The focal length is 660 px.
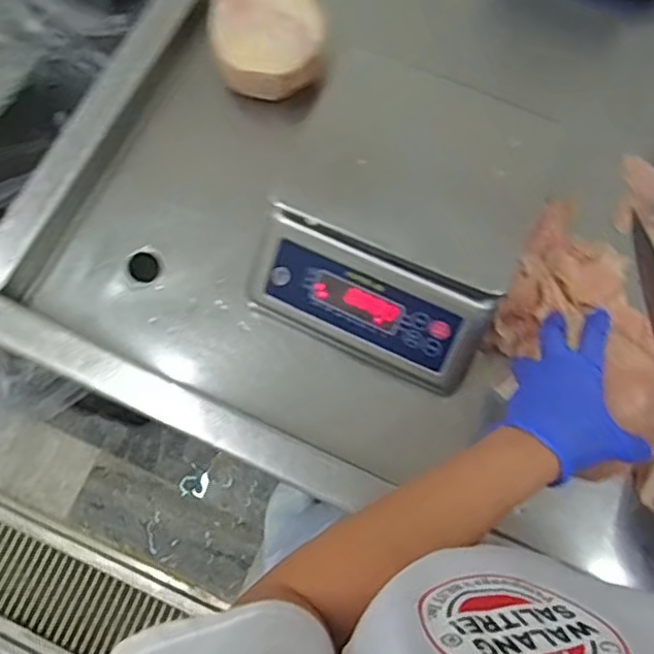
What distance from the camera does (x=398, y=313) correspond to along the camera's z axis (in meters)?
0.607

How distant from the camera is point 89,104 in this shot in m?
0.700

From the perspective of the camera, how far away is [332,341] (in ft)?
2.129

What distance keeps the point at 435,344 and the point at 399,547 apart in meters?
0.227

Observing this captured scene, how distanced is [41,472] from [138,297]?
93.4 cm

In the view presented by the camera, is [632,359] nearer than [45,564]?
Yes

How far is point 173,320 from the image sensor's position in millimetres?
674

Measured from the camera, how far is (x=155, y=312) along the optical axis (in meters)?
0.676

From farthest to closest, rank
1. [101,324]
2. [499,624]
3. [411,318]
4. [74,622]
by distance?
[74,622], [101,324], [411,318], [499,624]

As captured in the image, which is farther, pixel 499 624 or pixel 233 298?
pixel 233 298

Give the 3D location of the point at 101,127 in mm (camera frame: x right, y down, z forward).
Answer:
(-231, -207, 691)

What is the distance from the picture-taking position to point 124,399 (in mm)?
615

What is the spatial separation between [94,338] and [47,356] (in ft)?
0.171

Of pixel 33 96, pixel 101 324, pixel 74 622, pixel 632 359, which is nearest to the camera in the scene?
pixel 632 359

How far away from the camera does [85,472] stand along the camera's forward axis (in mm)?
1449

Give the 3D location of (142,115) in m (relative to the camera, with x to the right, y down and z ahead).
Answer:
(-0.193, -0.224, 0.703)

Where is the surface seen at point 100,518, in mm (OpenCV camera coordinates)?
(-466, 394, 1431)

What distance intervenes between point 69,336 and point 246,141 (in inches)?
10.74

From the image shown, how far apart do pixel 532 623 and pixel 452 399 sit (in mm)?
365

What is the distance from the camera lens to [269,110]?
0.724 meters

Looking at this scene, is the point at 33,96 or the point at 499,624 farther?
the point at 33,96

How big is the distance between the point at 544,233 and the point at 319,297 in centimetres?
24.7

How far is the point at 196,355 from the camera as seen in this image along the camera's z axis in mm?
674
